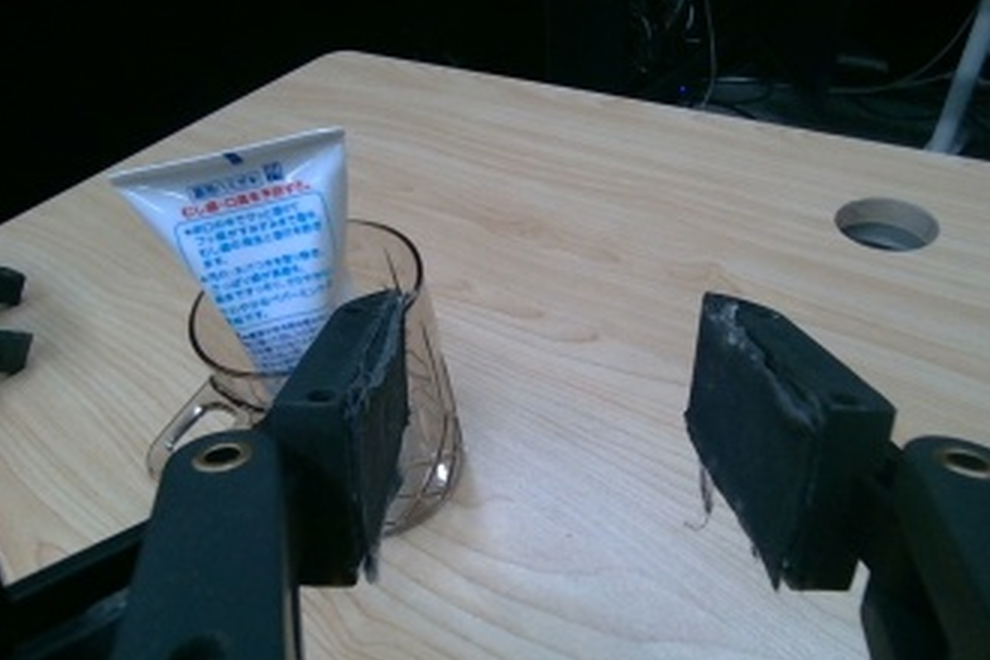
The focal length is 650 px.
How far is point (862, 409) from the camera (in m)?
0.069
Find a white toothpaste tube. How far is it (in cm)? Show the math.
Pixel: (244, 208)
Opposite edges: (225, 150), (272, 370)
Apparent size = sqrt((272 - 225)^2 + (370 - 150)^2) = 225 px
True size: about 6.3 cm
Distance = focal length * true size / apparent size = 650 * 6.3 / 225 = 18.2 cm
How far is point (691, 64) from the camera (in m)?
1.762
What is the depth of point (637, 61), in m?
1.647
